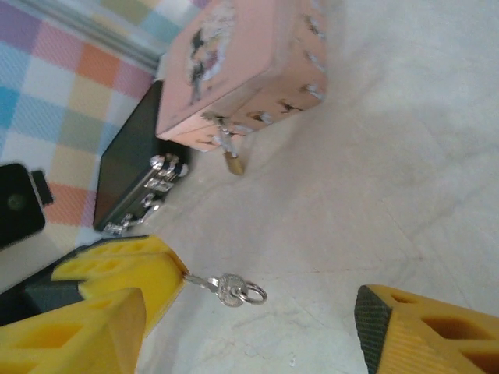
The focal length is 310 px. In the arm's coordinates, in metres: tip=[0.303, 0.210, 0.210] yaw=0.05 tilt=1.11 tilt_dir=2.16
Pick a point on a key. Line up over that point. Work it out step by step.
Key: at (222, 287)
Going straight down, the gripper lands at: (448, 312)
Error right in the picture ~ -0.038 m
Error up in the picture ~ 0.009 m
Picture right, in the arm's axes = (cos(yaw), sin(yaw)) = (cos(0.05), sin(0.05)) = (0.999, 0.050)
Picture up, in the arm's axes = (-sin(yaw), cos(yaw)) = (-0.050, 0.999)
Move = error right * picture right + error up * picture up = -0.038 * (0.999, 0.050) + 0.009 * (-0.050, 0.999) = (-0.038, 0.007) m
New position = tip + move = (0.303, 0.210) + (-0.038, 0.007) = (0.265, 0.217) m
Distance to move = sqrt((-0.038)**2 + 0.007**2) = 0.039 m
Lined up before moving (within 0.02 m)? 0.039 >= 0.02, so no
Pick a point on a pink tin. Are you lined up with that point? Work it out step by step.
Pink tin: at (249, 63)
Going straight down, the gripper lands at: (448, 312)
Error right in the picture ~ -0.099 m
Error up in the picture ~ 0.243 m
Picture right, in the arm's axes = (cos(yaw), sin(yaw)) = (cos(0.05), sin(0.05)) = (0.999, 0.050)
Picture up, in the arm's axes = (-sin(yaw), cos(yaw)) = (-0.050, 0.999)
Move = error right * picture right + error up * picture up = -0.099 * (0.999, 0.050) + 0.243 * (-0.050, 0.999) = (-0.111, 0.238) m
New position = tip + move = (0.303, 0.210) + (-0.111, 0.238) = (0.192, 0.448) m
Distance to move = sqrt((-0.111)**2 + 0.238**2) = 0.263 m
Lined up (within 0.02 m)? 0.263 >= 0.02, so no
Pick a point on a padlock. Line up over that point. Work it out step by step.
Padlock: at (232, 163)
Going straight down, the gripper lands at: (448, 312)
Error right in the picture ~ -0.204 m
Error up in the picture ~ 0.191 m
Picture right, in the arm's axes = (cos(yaw), sin(yaw)) = (cos(0.05), sin(0.05)) = (0.999, 0.050)
Picture up, in the arm's axes = (-sin(yaw), cos(yaw)) = (-0.050, 0.999)
Move = error right * picture right + error up * picture up = -0.204 * (0.999, 0.050) + 0.191 * (-0.050, 0.999) = (-0.213, 0.181) m
New position = tip + move = (0.303, 0.210) + (-0.213, 0.181) = (0.090, 0.391) m
Distance to move = sqrt((-0.213)**2 + 0.181**2) = 0.280 m
Lined up before moving (within 0.02 m)? 0.280 >= 0.02, so no
